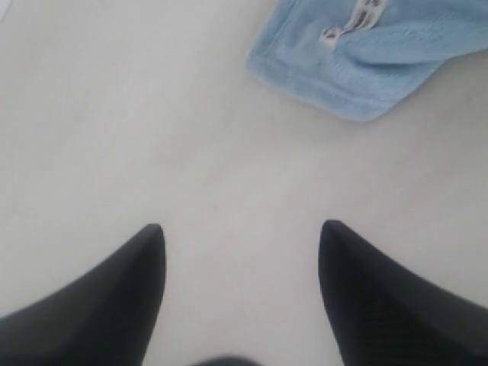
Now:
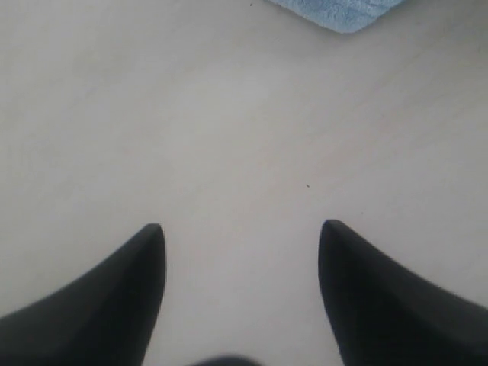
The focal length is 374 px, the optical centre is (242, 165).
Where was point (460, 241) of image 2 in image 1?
out of view
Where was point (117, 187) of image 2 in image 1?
[190, 259]
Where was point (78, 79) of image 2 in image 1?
[151, 172]
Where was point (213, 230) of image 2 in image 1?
[274, 294]
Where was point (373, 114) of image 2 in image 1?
[398, 190]
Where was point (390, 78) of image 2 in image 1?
[408, 157]
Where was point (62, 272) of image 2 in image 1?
[156, 330]
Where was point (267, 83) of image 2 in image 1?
[302, 167]
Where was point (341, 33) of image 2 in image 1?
[360, 122]
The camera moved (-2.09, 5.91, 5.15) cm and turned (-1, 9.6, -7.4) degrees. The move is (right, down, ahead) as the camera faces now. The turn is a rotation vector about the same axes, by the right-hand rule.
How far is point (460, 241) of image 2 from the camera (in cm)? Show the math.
Same point in image 1: out of view, so can't triangulate
Depth by eye ≈ 23.7 cm
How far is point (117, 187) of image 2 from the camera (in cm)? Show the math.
Same point in image 1: (190, 259)
Lens distortion: small
Corrected for the turn = (190, 259) rotated by (1, -9.6, 7.4) degrees = (113, 244)
Shift in y = 244 − 187 = 57 px
Pixels from centre = 244 − 165 = 79 px
Depth = (focal length × move down − pixels from centre × move ahead) / shift = (374 × 5.91 − 79 × 5.15) / 57 = (2210.34 − 406.85) / 57 = 1803.49 / 57 = 31.6 cm
